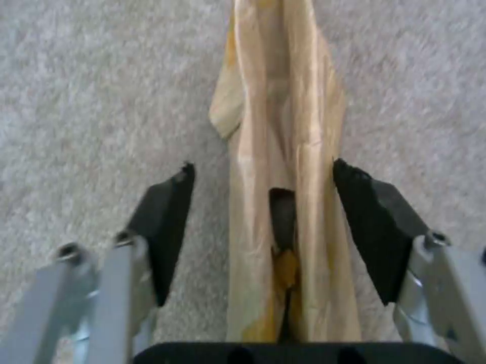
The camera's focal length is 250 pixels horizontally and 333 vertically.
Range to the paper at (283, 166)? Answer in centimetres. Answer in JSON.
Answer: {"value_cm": 13.1}
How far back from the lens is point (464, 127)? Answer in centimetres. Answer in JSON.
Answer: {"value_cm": 15.1}
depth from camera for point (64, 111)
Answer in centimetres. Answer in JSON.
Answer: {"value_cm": 16.6}
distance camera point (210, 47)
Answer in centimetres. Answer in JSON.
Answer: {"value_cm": 16.9}
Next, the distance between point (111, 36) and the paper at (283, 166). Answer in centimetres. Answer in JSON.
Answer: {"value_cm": 14.2}
